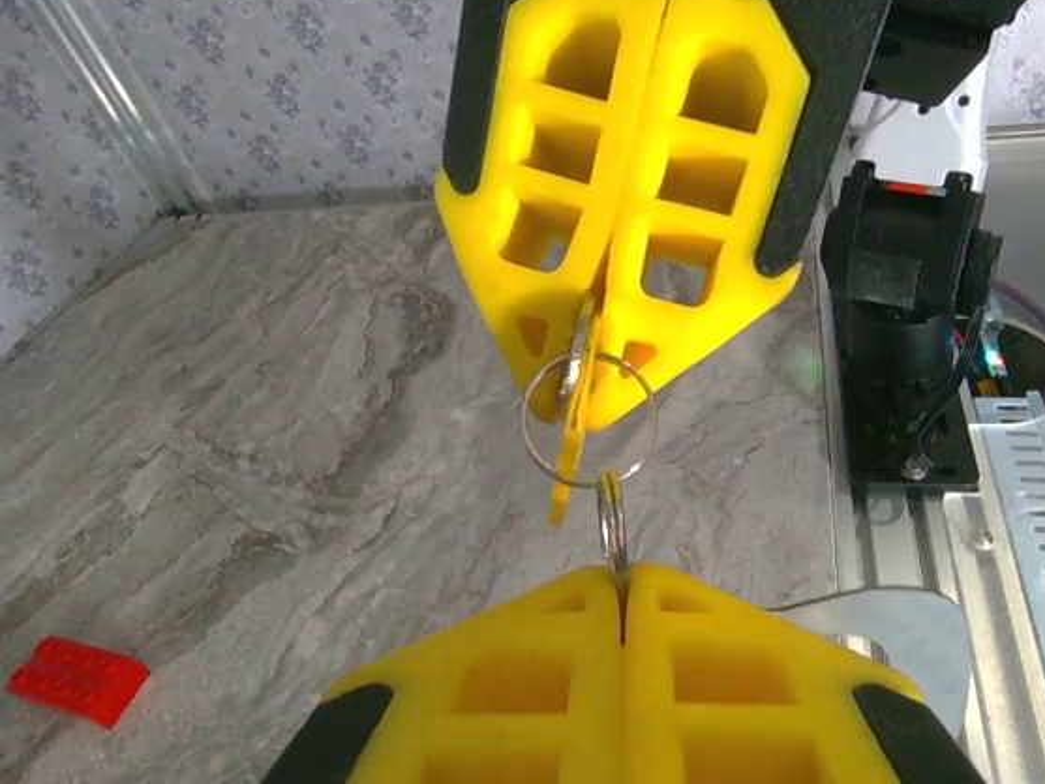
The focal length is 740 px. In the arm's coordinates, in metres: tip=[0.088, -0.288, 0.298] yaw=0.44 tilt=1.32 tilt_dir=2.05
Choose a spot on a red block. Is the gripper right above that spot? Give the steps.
Red block: pixel (81, 679)
Going straight down, the gripper lands: below the picture
Offset right in the picture ≈ -0.335 m
Offset up in the picture ≈ 0.131 m
Picture right, in the arm's axes = (cos(yaw), sin(yaw)) = (cos(0.44), sin(0.44)) = (0.905, 0.426)
Picture up, in the arm's axes = (-sin(yaw), cos(yaw)) = (-0.426, 0.905)
Move = offset right × picture right + offset up × picture up = -0.335 × (0.905, 0.426) + 0.131 × (-0.426, 0.905) = (-0.359, -0.024) m
Goal = tip + move = (0.088, -0.288) + (-0.359, -0.024) = (-0.271, -0.312) m
Distance to move = √((-0.359)² + (-0.024)²) = 0.360 m
Lined up (within 0.02 m)? 0.360 ≥ 0.02, so no
